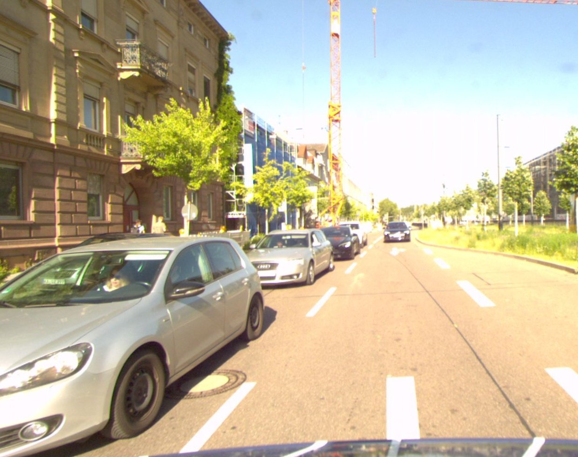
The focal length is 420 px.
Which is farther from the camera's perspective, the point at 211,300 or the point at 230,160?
the point at 230,160

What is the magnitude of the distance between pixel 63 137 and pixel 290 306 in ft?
42.3

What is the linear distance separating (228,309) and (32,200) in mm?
13937

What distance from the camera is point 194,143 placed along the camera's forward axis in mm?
16807

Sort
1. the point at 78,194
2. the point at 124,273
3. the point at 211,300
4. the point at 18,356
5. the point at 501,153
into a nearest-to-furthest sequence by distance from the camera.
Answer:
1. the point at 18,356
2. the point at 124,273
3. the point at 211,300
4. the point at 78,194
5. the point at 501,153

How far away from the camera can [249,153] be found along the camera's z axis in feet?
103

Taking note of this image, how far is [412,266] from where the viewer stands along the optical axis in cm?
1458

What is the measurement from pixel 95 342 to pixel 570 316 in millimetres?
6470

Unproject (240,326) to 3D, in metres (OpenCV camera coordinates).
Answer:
(-0.52, 1.22, 5.57)

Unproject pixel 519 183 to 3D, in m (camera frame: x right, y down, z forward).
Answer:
(14.89, -2.94, 24.58)

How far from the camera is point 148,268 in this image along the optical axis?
15.0ft

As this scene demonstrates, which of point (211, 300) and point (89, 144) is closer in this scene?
point (211, 300)

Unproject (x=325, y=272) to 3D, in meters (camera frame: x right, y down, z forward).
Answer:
(1.29, 1.40, 13.46)

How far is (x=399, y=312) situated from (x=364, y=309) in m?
0.75

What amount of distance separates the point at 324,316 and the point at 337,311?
0.46m

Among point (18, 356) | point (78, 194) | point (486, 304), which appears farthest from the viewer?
point (78, 194)

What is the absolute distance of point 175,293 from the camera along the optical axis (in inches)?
197

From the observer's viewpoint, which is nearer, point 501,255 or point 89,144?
point 501,255

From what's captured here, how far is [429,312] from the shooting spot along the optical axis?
7.30 m

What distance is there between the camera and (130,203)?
22929 mm

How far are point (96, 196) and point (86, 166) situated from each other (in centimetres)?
137

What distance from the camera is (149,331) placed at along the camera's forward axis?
3899 millimetres

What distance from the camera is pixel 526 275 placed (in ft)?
34.8
